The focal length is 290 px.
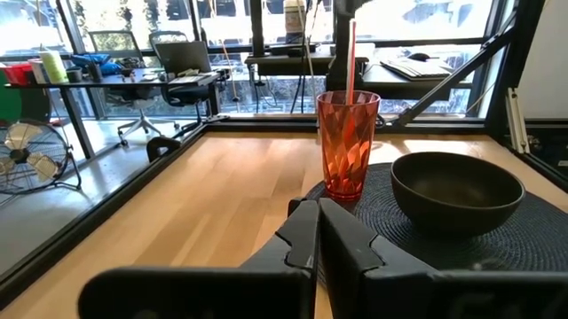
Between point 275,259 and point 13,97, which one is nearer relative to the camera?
point 275,259

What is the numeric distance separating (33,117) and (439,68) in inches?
115.18

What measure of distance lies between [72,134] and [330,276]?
136.85 inches

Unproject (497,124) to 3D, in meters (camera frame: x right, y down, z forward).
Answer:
(0.488, -0.087, 0.657)

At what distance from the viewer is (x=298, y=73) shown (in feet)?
3.42

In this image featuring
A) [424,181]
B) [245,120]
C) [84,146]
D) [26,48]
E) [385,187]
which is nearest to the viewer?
[424,181]

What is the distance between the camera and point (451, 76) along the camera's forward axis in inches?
26.16

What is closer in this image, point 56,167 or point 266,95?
point 56,167

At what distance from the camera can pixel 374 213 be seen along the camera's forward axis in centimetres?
42.7

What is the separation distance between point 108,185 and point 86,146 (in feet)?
2.48

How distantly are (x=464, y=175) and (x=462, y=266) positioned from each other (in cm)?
14.2

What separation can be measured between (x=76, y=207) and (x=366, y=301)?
2.30 metres

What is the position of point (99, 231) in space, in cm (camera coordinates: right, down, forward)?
(-27.0, 10.1, 41.1)

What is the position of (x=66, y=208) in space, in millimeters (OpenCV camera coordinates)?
(-1442, 306, 1857)

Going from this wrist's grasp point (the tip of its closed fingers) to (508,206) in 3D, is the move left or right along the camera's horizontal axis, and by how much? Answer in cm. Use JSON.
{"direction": "right", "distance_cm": 22.5}

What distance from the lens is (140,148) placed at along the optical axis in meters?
2.76

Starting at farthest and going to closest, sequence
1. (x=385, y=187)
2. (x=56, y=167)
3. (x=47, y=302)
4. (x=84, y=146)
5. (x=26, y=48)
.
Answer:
(x=26, y=48) > (x=84, y=146) > (x=56, y=167) > (x=385, y=187) > (x=47, y=302)

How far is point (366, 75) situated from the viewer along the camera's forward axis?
1.03m

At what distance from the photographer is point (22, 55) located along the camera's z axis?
3031 millimetres

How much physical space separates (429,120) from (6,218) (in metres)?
2.39

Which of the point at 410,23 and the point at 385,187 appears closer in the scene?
the point at 385,187

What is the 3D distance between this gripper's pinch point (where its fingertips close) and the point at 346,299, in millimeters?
44

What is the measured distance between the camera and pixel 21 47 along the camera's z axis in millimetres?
3018

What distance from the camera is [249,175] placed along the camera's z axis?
56.2 cm

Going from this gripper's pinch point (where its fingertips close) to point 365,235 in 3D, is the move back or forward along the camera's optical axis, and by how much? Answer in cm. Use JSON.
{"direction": "back", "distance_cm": 3.6}

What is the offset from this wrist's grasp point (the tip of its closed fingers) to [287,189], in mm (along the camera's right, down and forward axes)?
(-8, 29, 399)

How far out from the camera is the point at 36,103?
2.29 m
